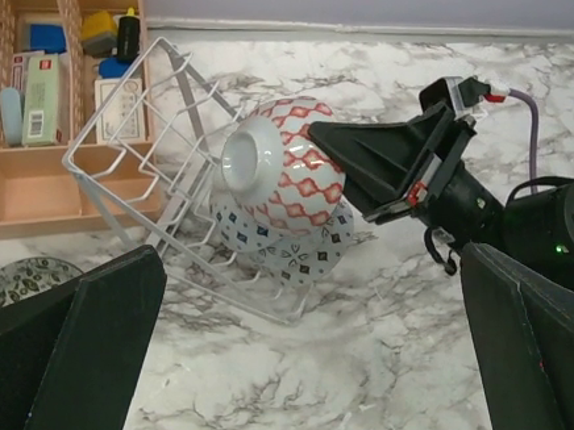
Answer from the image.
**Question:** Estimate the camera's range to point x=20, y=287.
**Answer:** Approx. 56.0 cm.

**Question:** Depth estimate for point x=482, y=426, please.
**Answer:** Approx. 60.2 cm.

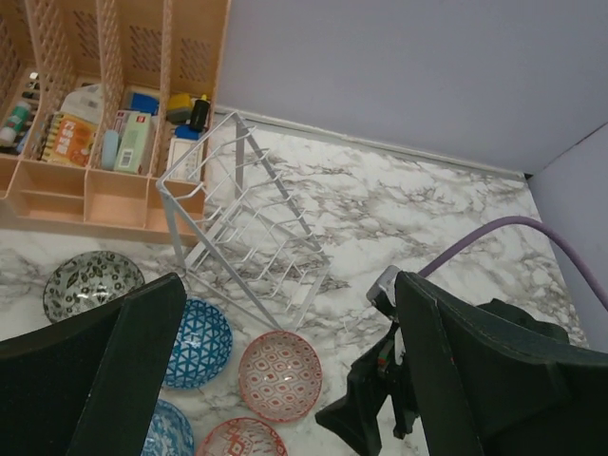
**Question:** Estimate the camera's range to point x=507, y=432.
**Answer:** Approx. 6.9 cm.

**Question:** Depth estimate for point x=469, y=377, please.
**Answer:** Approx. 8.3 cm.

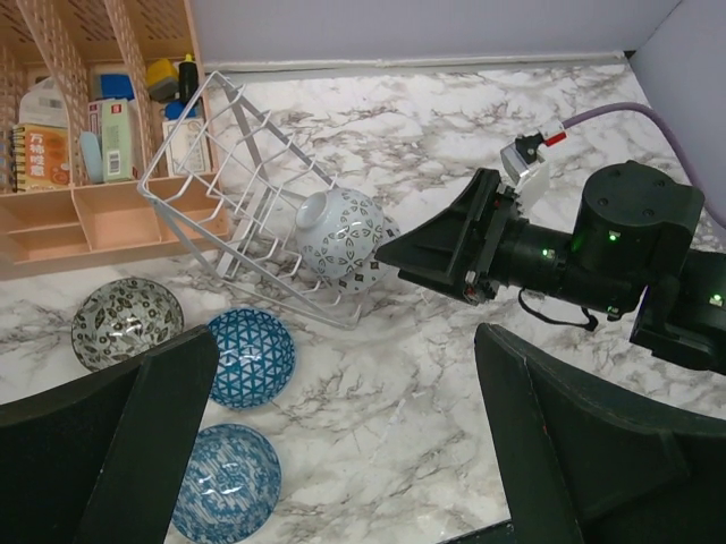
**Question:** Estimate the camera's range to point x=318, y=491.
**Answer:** Approx. 52.9 cm.

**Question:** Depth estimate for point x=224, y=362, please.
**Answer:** Approx. 51.7 cm.

